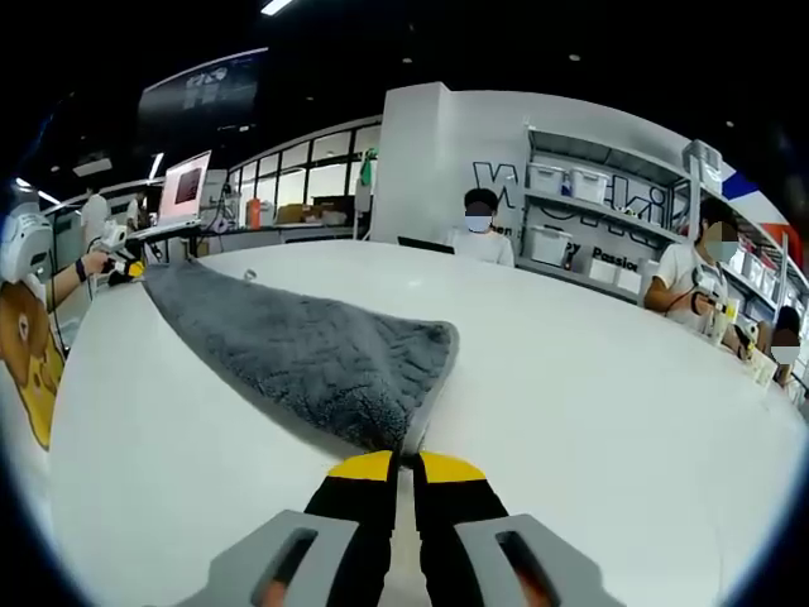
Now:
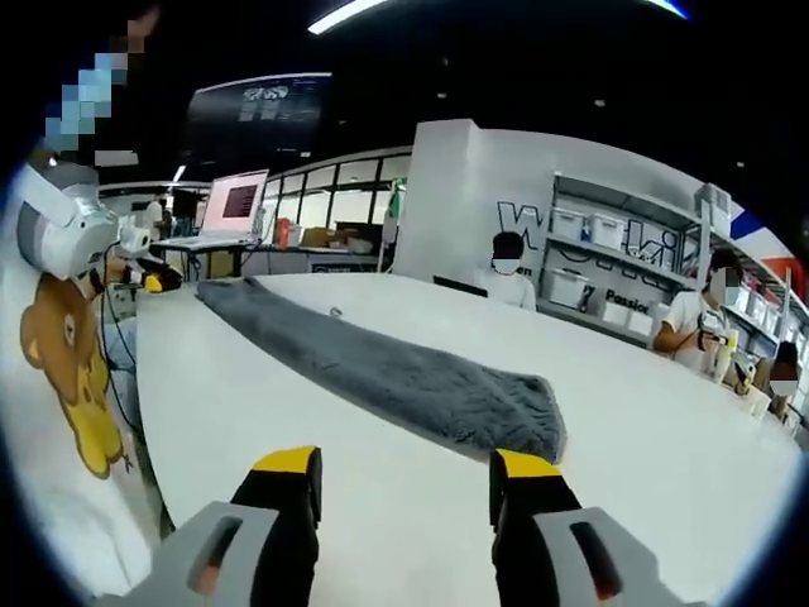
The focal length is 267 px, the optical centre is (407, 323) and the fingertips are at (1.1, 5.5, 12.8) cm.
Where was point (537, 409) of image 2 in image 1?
[419, 367]
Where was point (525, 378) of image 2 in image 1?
[427, 326]
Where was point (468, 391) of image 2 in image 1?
[325, 340]
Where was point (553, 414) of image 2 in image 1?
[438, 375]
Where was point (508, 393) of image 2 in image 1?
[390, 346]
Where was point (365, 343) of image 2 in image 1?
[255, 301]
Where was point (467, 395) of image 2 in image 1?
[320, 344]
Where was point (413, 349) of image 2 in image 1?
[303, 302]
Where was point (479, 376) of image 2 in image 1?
[356, 323]
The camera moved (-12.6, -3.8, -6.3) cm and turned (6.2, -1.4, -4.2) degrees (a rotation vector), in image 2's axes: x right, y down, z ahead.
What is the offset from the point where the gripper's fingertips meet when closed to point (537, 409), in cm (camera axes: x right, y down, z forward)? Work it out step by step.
Match in image 1: (419, 367)
Lens distortion: too large to triangulate
Depth: about 23.2 cm
Right of the camera: about 12.9 cm
Down from the camera: about 8.5 cm
From the fingertips = (right, down, depth) - fingertips = (12.9, 8.5, 23.2) - (1.1, 5.5, 12.8) = (11.8, 3.0, 10.4) cm
Would closing now pinch that exact spot? no
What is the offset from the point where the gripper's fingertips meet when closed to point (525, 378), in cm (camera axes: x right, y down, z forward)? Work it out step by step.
Match in image 1: (427, 326)
Lens distortion: too large to triangulate
Depth: about 29.8 cm
Right of the camera: about 14.4 cm
Down from the camera: about 6.7 cm
From the fingertips = (right, down, depth) - fingertips = (14.4, 6.7, 29.8) - (1.1, 5.5, 12.8) = (13.3, 1.2, 17.0) cm
Would closing now pinch that exact spot? no
